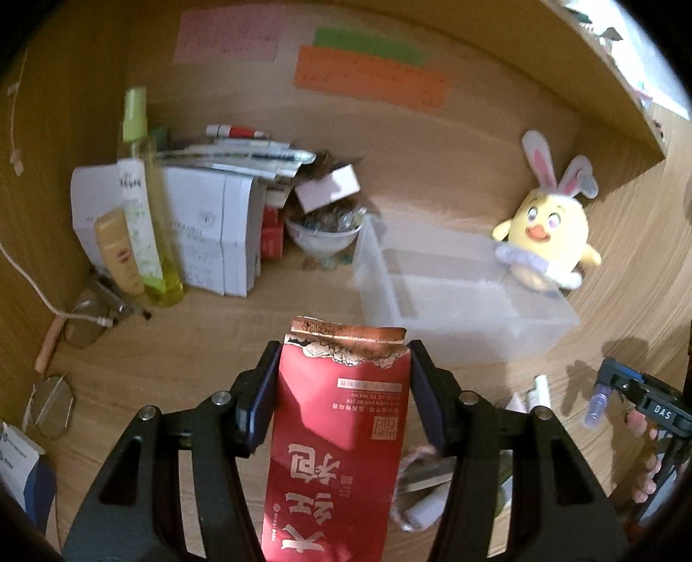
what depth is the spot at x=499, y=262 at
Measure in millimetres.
358 mm.
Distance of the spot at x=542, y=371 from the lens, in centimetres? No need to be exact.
25 cm.
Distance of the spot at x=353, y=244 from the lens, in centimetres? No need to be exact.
37 cm.
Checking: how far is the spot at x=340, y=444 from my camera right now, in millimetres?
85 mm.
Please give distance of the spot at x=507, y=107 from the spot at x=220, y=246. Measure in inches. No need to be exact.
18 in.
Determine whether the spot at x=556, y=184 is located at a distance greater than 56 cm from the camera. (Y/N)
N.
